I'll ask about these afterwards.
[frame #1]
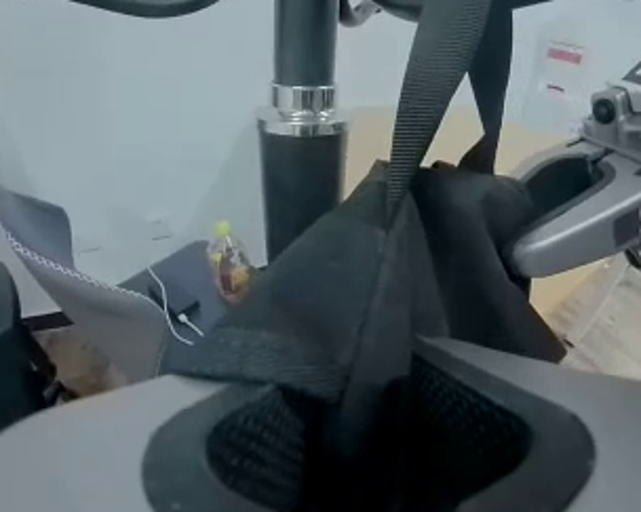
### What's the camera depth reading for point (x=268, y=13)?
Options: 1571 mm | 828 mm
828 mm

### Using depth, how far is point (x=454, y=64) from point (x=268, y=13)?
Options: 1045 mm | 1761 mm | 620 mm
1045 mm

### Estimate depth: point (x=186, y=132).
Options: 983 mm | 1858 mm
983 mm

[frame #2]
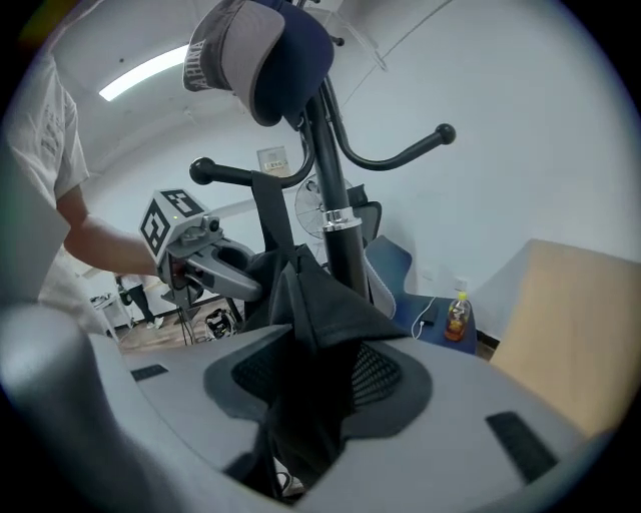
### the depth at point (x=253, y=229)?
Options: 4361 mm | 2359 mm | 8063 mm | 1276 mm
2359 mm

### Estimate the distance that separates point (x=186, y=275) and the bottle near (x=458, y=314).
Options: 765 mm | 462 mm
765 mm

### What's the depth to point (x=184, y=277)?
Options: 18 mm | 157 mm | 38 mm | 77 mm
157 mm

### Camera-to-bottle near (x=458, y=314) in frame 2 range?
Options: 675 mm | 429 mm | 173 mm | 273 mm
429 mm

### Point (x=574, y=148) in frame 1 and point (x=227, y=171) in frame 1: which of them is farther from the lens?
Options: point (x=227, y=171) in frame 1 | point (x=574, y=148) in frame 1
point (x=227, y=171) in frame 1

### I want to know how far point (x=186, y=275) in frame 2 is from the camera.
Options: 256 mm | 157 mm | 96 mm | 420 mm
157 mm

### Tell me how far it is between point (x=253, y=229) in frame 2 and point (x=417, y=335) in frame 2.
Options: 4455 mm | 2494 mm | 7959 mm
2494 mm

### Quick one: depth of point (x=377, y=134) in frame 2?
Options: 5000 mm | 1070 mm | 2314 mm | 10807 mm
1070 mm

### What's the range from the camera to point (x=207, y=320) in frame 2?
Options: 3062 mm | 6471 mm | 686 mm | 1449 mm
1449 mm

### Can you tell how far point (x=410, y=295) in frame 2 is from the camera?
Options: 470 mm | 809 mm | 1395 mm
809 mm

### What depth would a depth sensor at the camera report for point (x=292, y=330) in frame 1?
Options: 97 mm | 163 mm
97 mm

